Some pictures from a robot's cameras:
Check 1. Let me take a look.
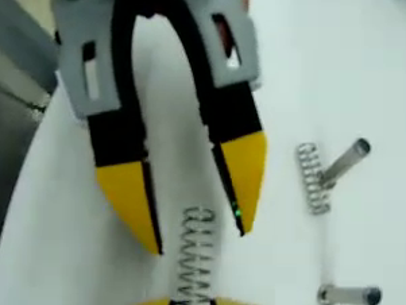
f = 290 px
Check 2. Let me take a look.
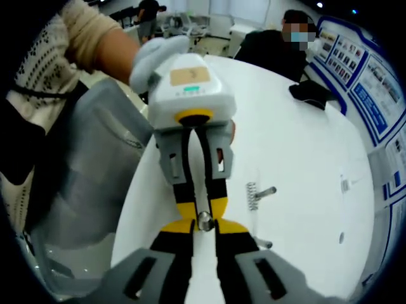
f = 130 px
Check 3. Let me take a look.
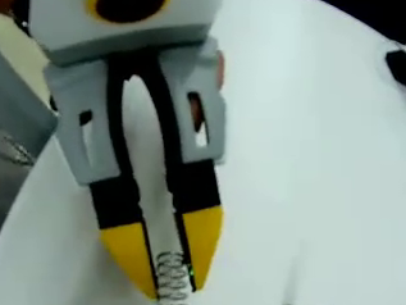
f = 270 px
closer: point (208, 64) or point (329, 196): point (208, 64)
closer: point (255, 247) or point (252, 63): point (255, 247)
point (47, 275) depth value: 6.2 in
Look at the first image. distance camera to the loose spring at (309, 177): 7.9 in
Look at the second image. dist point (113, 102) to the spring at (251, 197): 12.2 in
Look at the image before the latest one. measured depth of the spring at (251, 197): 9.1 in
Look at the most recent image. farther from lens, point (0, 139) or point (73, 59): point (0, 139)
